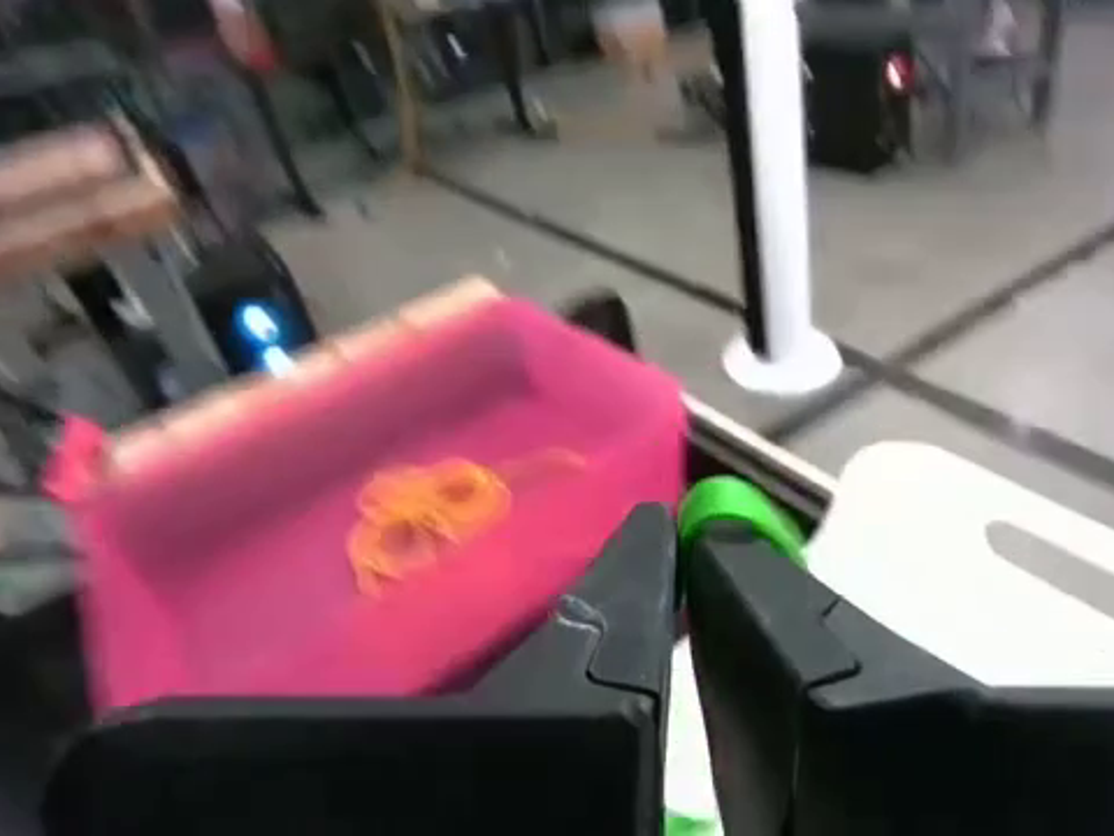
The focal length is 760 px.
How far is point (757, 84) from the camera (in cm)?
152.6
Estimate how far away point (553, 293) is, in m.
2.607
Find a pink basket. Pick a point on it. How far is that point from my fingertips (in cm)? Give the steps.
Where the fingertips would meet: pixel (691, 542), depth: about 10.9 cm
Pink basket: pixel (233, 614), depth: about 37.3 cm
Ahead = object depth - fingertip depth = 37.3 - 10.9 = 26.4 cm
Right of the fingertips: about -20.2 cm
Down from the fingertips: about 8.1 cm
Straight-line distance = sqrt(ahead^2 + right^2 + down^2) = sqrt(26.4^2 + (-20.2)^2 + 8.1^2) = 34.2 cm
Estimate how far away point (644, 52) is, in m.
4.821
